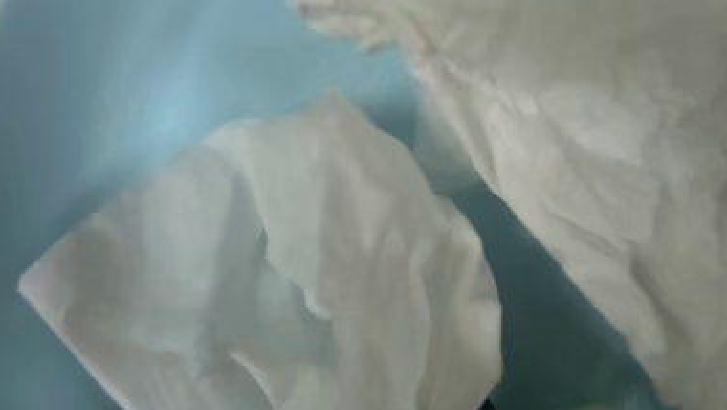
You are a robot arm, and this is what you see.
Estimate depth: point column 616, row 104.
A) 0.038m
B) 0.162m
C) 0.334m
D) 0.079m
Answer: D) 0.079m
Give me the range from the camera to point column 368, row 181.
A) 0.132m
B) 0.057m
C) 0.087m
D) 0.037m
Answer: C) 0.087m
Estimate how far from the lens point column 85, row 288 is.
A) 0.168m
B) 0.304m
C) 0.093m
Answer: C) 0.093m
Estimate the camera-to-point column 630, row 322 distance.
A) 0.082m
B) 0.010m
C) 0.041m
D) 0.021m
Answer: A) 0.082m
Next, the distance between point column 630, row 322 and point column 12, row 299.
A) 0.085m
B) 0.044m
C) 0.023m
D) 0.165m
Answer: A) 0.085m
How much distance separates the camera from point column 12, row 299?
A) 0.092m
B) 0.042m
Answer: A) 0.092m
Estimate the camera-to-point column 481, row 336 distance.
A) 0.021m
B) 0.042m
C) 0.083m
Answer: C) 0.083m
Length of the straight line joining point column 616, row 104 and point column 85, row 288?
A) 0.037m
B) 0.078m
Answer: B) 0.078m
